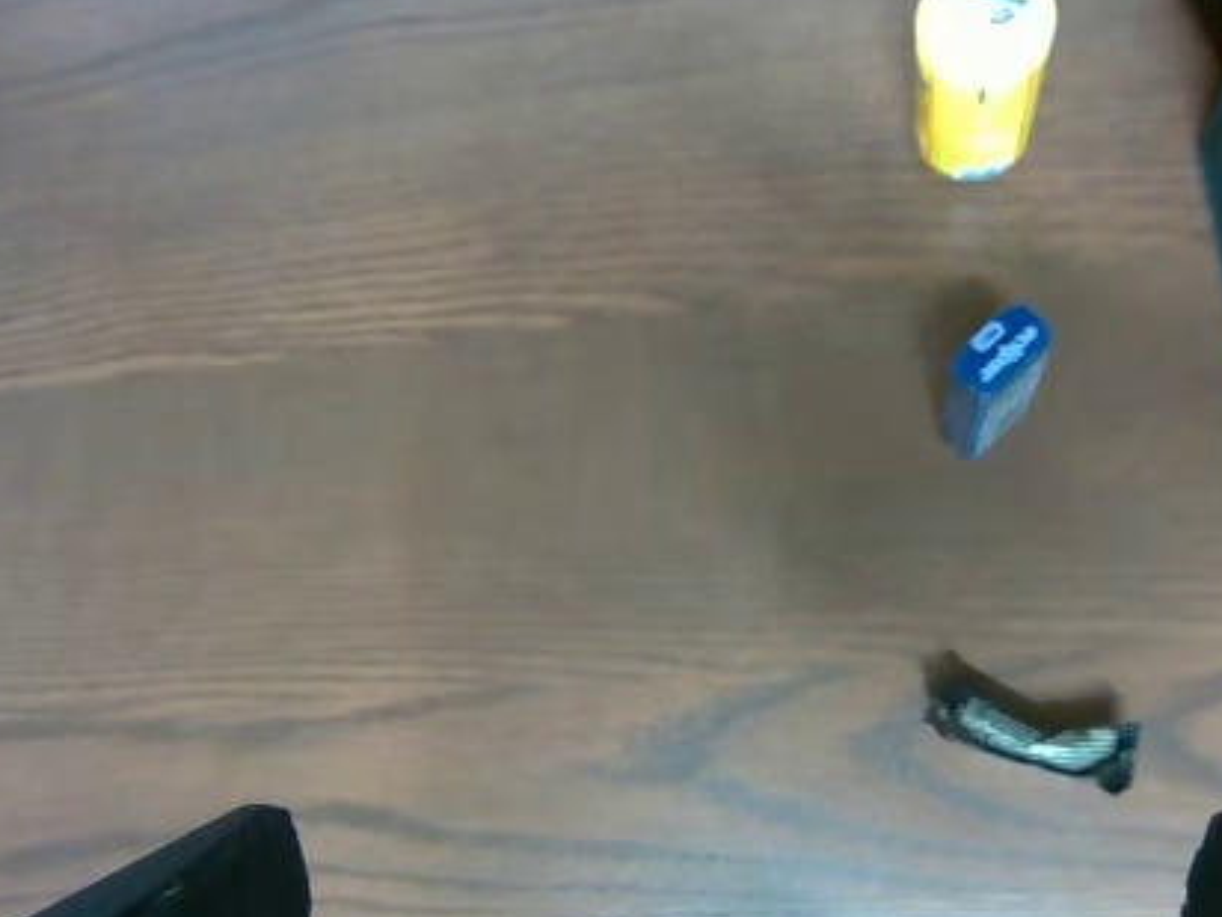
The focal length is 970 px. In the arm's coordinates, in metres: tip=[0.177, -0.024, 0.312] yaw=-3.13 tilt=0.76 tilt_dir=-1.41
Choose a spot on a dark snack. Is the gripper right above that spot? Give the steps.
Dark snack: pixel (1063, 737)
Spot straight below the gripper: (835, 820)
Gap right in the image ≈ 0.088 m
Gap up in the image ≈ 0.032 m
Image right, in the arm's axes = (cos(yaw), sin(yaw)) = (cos(-3.13), sin(-3.13)) = (-1.000, -0.012)
Image up, in the arm's axes = (-sin(yaw), cos(yaw)) = (0.012, -1.000)
Move = gap right × image right + gap up × image up = 0.088 × (-1.000, -0.012) + 0.032 × (0.012, -1.000) = (-0.088, -0.033) m
Target = tip + move = (0.177, -0.024) + (-0.088, -0.033) = (0.089, -0.057) m
Distance to move = √((-0.088)² + (-0.033)²) = 0.094 m
Lined up (within 0.02 m)? 0.094 ≥ 0.02, so no
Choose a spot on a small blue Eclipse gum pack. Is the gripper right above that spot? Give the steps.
Small blue Eclipse gum pack: pixel (1003, 357)
Spot straight below the gripper: (835, 820)
Gap right in the image ≈ 0.069 m
Gap up in the image ≈ 0.169 m
Image right, in the arm's axes = (cos(yaw), sin(yaw)) = (cos(-3.13), sin(-3.13)) = (-1.000, -0.012)
Image up, in the arm's axes = (-sin(yaw), cos(yaw)) = (0.012, -1.000)
Move = gap right × image right + gap up × image up = 0.069 × (-1.000, -0.012) + 0.169 × (0.012, -1.000) = (-0.067, -0.170) m
Target = tip + move = (0.177, -0.024) + (-0.067, -0.170) = (0.110, -0.194) m
Distance to move = √((-0.067)² + (-0.170)²) = 0.183 m
Lined up (within 0.02 m)? 0.183 ≥ 0.02, so no
